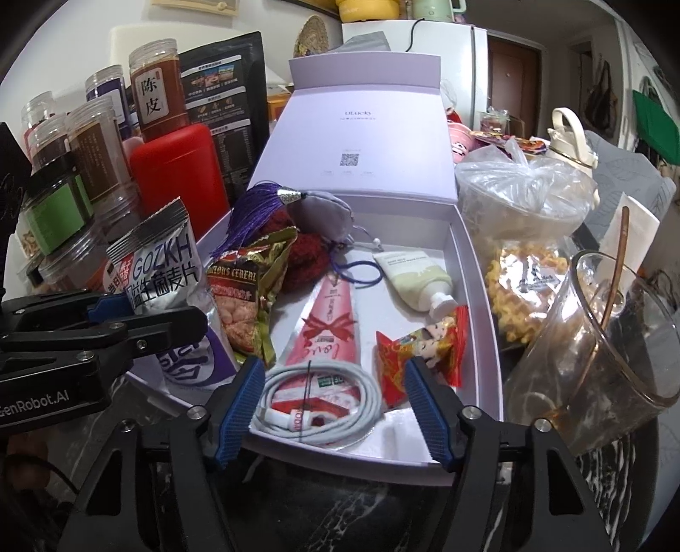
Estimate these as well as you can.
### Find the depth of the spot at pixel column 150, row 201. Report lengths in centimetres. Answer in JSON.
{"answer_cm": 21.5}

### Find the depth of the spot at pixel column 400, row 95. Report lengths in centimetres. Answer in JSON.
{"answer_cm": 27.8}

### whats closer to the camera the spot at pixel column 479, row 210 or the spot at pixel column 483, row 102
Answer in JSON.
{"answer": "spot at pixel column 479, row 210"}

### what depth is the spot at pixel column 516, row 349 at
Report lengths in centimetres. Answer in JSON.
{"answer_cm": 16.3}

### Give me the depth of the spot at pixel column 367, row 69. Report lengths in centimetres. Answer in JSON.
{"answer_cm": 27.8}

